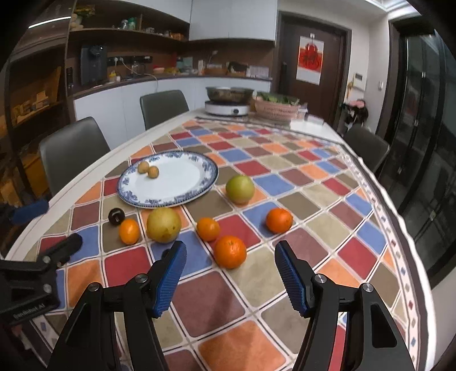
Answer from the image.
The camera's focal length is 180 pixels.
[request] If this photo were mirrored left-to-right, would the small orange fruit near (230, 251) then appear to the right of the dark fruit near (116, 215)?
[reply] No.
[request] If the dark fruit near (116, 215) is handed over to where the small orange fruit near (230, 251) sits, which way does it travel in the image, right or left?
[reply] Right.
